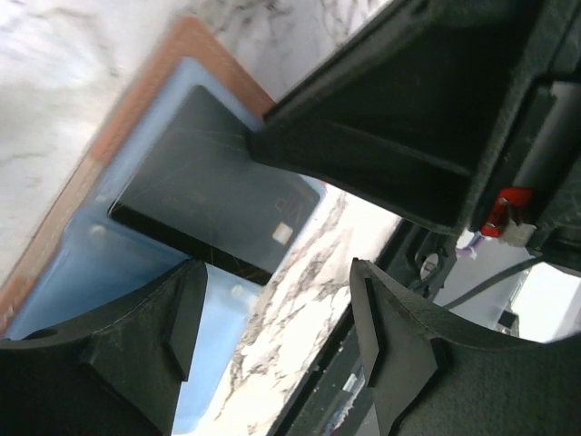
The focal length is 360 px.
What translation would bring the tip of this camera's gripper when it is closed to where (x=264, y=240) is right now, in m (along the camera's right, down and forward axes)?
(-0.007, -0.010, 0.020)

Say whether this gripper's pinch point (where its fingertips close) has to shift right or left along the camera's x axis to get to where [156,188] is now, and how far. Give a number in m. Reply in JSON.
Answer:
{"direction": "left", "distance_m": 0.043}

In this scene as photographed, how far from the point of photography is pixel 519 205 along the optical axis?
0.10 meters

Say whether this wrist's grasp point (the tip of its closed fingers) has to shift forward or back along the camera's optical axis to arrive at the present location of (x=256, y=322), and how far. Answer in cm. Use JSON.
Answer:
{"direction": "forward", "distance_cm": 5.2}

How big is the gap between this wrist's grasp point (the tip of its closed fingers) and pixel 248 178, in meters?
0.04

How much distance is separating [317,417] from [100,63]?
29.5 cm

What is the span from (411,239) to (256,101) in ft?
0.66

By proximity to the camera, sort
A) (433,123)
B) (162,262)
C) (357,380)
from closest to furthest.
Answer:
(433,123) < (162,262) < (357,380)

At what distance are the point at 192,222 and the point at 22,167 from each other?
57 mm

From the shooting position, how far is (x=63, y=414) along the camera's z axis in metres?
0.06

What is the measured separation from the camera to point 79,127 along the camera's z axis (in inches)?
4.37

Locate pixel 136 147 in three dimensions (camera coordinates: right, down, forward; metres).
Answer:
(-0.053, -0.025, 0.120)

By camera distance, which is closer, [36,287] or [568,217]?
[568,217]

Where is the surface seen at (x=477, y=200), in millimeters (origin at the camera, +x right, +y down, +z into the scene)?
(51, -6, 98)

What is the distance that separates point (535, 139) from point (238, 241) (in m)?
0.11

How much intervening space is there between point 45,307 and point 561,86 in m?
0.16

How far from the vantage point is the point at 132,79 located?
0.384ft

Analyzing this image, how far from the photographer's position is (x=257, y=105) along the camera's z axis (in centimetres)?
15.0

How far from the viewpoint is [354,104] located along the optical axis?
0.11 metres

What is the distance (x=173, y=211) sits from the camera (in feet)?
0.44

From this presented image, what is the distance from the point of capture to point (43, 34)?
0.10m

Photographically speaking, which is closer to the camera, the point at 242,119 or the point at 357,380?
the point at 242,119

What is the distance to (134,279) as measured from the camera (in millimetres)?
134

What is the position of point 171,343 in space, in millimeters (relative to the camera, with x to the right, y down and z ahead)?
(-36, 36, 104)

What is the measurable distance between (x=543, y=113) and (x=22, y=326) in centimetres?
15.9

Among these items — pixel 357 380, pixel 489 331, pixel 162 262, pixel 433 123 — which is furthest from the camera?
pixel 357 380
